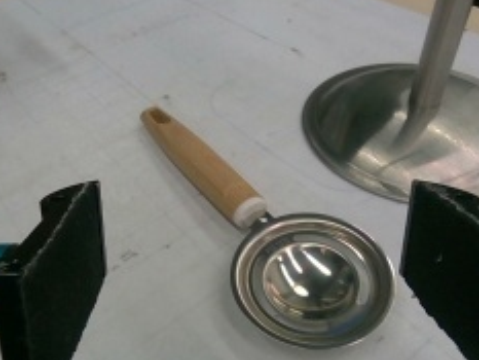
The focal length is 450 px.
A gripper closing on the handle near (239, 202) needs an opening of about 2 cm.
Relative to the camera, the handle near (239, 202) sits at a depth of 23 cm.
